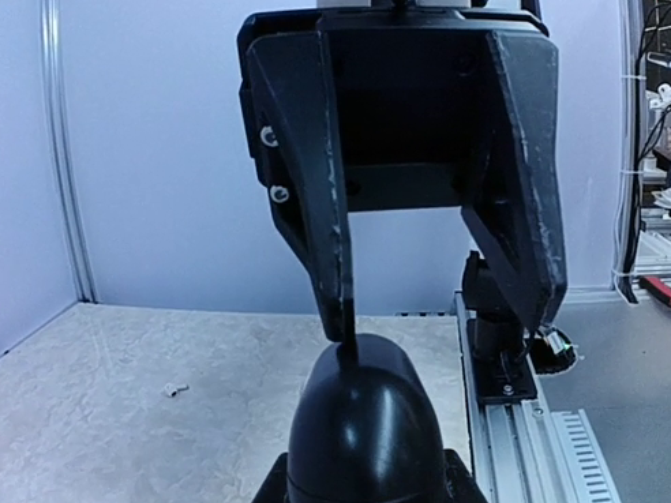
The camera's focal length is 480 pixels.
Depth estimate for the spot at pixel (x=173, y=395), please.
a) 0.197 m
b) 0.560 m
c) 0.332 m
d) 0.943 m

b)

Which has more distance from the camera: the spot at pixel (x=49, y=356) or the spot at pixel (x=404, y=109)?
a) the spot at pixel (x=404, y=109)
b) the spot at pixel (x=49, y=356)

b)

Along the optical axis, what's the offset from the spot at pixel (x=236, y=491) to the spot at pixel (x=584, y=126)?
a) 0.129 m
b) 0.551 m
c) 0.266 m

c)

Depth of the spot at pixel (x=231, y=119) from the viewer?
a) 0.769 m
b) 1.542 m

a)

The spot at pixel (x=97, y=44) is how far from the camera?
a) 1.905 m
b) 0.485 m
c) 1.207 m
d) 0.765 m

d)

